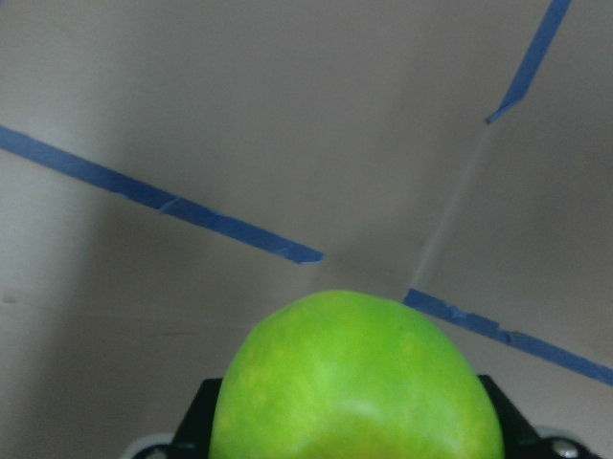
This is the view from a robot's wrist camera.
[request] How far do you reckon pixel (437, 315) is from pixel (122, 241)? [millimetres] Digits only.
[reply] 157
[request] Along the viewing direction, how far away is pixel (437, 315)? [millimetres] Digits only.
[reply] 228
[request] Estimate how far pixel (342, 119) lies from pixel (94, 284) in the physical scene. [millimetres] Digits only.
[reply] 136
[request] Give the depth of pixel (94, 284) relative to the camera. [millimetres] Digits only.
[reply] 201
[request] Which is more close to camera, pixel (302, 95) or pixel (339, 434)?
[reply] pixel (339, 434)
[request] Measure the straight-line distance from pixel (339, 434) to pixel (229, 99). [millimetres] Digits only.
[reply] 143
[request] What's the z-distance of pixel (229, 99) from the camera? [millimetres] Digits only.
[reply] 197
[request] Work out how far pixel (122, 241) is from the camera's viewpoint. [millimetres] Digits only.
[reply] 200
